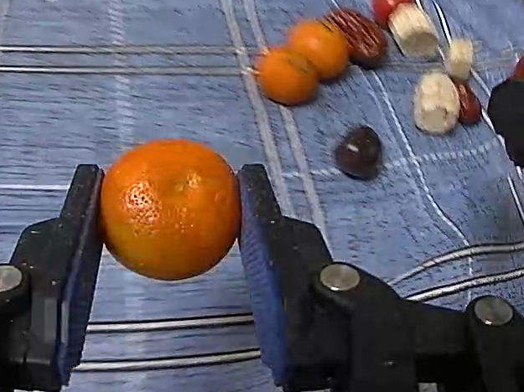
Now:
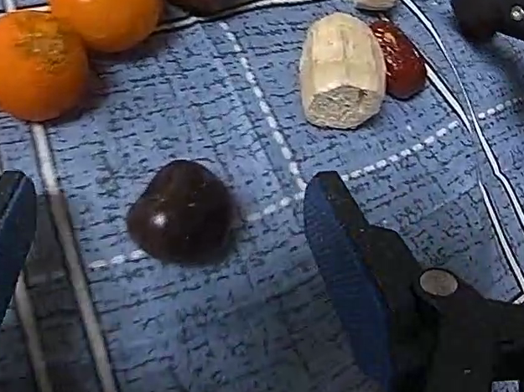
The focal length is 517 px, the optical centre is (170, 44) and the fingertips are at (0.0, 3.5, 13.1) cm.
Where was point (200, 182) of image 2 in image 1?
[371, 138]
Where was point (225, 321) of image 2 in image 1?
[376, 208]
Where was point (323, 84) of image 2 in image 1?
[426, 106]
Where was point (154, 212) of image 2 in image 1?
[351, 146]
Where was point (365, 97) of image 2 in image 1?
[448, 116]
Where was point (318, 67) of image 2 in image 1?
[424, 97]
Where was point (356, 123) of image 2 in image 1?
[442, 131]
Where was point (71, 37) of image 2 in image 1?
[310, 65]
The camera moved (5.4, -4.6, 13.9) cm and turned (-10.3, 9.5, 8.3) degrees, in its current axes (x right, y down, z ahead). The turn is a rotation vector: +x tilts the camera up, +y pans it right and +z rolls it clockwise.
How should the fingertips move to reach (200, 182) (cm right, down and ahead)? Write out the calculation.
Same point in image 1: (371, 138)
Lens distortion: significant, but it mostly cancels in the depth
Corrected for the turn = (371, 138) rotated by (10.3, -9.5, -8.3) degrees = (280, 20)
Parallax in y = 20 - 182 = -162 px
Pixels from centre = 20 - 44 = -24 px
Depth = (focal length · move down - pixels from centre · move ahead) / parallax = (517 · (-4.6) - (-24) · 13.9) / (-162) = (-2378.2 - (-333.6)) / (-162) = -2044.6 / (-162) = 12.6 cm
Right of the camera = (x - centre x) · depth / focal length = (200 - 170) · 12.6 / 517 = 0.7 cm
Down from the camera = (y - centre y) · depth / focal length = (182 - 44) · 12.6 / 517 = 3.4 cm
Offset = (right, down, depth) - fingertips = (0.7, 3.4, 12.6) - (0.0, 3.5, 13.1) = (0.7, -0.1, -0.5) cm
If I closed now, would that point be between the fingertips? yes
